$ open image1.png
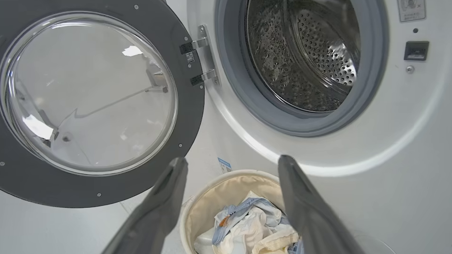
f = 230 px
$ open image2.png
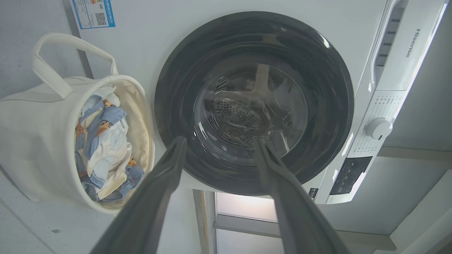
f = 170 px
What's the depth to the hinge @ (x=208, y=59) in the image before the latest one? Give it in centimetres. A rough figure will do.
55 cm
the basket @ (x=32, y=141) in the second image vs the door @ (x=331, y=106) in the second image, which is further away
the door
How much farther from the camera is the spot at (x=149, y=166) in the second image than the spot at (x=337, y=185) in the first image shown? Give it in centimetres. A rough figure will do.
8 cm
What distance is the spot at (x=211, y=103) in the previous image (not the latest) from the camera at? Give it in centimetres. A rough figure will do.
64 cm
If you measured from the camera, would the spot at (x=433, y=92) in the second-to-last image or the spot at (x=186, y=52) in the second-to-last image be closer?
the spot at (x=433, y=92) in the second-to-last image
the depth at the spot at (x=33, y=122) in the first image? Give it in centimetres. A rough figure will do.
39 cm
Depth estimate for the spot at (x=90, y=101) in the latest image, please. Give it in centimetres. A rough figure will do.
36 cm
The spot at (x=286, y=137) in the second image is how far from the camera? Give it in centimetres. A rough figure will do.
50 cm
